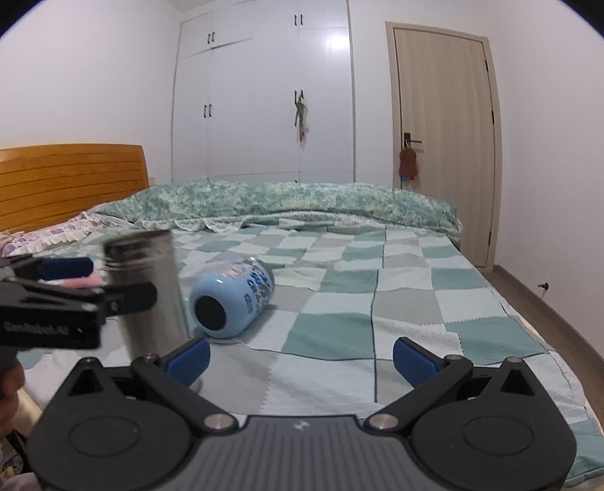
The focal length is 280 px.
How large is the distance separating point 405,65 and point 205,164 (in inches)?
76.44

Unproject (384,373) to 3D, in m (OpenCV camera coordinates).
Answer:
(0.075, 0.095, 0.246)

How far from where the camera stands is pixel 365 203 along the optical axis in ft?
3.26

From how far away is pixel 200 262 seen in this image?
0.63m

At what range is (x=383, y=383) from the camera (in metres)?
0.23

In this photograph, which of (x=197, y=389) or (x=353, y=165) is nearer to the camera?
(x=197, y=389)

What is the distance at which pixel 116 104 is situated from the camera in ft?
5.12

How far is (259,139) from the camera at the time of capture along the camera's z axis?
84.36 inches

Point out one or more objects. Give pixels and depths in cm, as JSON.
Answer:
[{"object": "rolled green quilt", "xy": [295, 208], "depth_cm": 103.7}, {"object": "light blue cup", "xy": [232, 298], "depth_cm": 30.9}, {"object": "wooden headboard", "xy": [71, 181], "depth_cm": 127.0}]

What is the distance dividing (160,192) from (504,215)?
7.962ft

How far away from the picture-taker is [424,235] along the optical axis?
2.696 feet

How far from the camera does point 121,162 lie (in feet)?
5.61

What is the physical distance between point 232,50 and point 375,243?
2421 mm

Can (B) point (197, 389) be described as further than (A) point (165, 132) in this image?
No

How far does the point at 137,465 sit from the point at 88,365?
0.141 ft

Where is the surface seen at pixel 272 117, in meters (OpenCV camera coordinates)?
(-0.262, -1.279, 2.057)

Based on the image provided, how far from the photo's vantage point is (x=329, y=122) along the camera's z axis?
6.497 ft

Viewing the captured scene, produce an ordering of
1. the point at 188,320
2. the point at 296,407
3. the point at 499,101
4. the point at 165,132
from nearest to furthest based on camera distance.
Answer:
the point at 296,407, the point at 188,320, the point at 499,101, the point at 165,132
